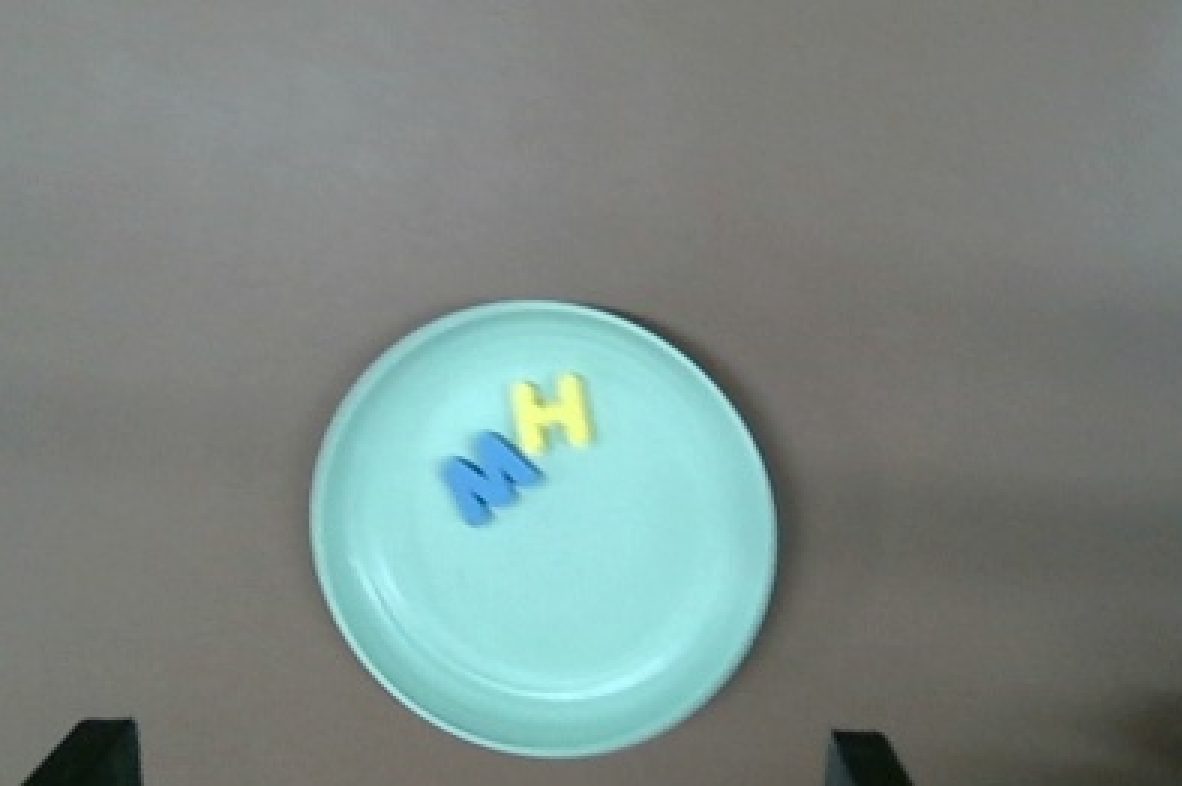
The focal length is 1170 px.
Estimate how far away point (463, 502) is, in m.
0.517
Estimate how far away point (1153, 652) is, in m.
0.494
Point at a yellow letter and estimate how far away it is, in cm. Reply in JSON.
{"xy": [538, 418], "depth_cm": 50.7}
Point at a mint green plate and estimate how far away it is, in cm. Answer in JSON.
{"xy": [559, 628], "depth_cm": 52.2}
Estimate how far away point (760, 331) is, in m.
0.500
